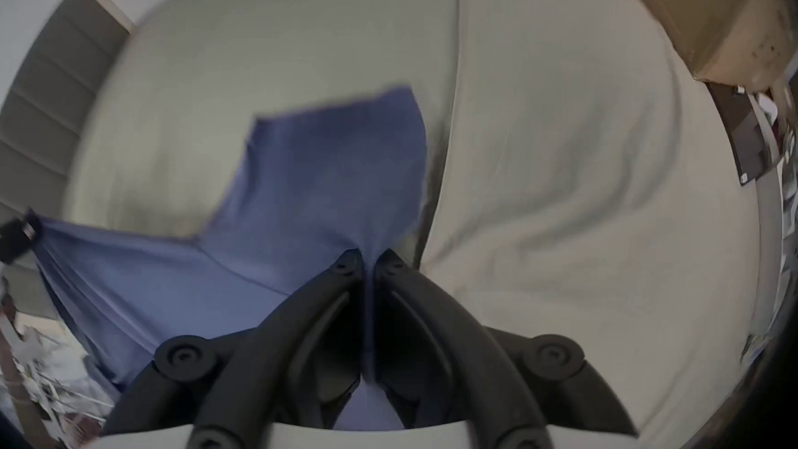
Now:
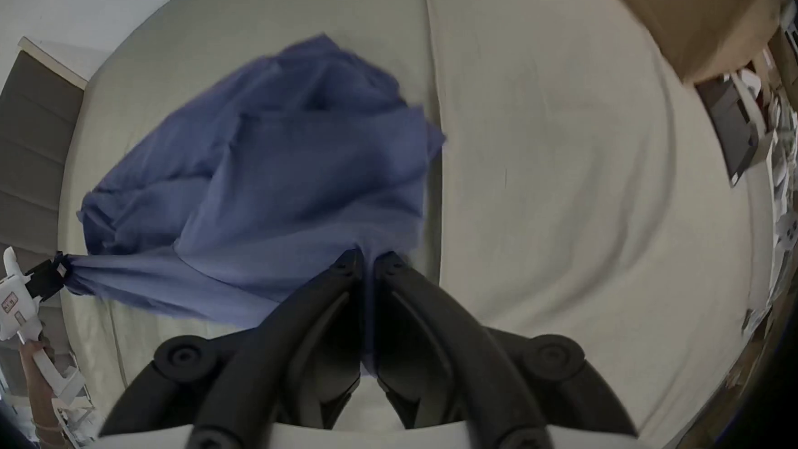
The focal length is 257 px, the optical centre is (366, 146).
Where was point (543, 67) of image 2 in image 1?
[556, 35]
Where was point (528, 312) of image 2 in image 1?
[529, 244]
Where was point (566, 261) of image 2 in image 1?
[570, 199]
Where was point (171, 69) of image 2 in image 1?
[225, 13]
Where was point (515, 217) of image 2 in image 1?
[520, 144]
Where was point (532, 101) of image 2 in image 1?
[543, 57]
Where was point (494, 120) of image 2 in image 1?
[507, 65]
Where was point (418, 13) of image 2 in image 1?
out of view
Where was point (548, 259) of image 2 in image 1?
[552, 192]
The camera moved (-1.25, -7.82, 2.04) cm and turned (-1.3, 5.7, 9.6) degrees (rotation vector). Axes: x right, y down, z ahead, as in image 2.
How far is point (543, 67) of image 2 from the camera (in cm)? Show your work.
In image 1: (556, 35)
Lens distortion: too large to triangulate
Estimated depth ≈ 20.5 cm
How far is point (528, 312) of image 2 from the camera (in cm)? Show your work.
In image 1: (529, 244)
Lens distortion: too large to triangulate
Estimated depth ≈ 14.3 cm
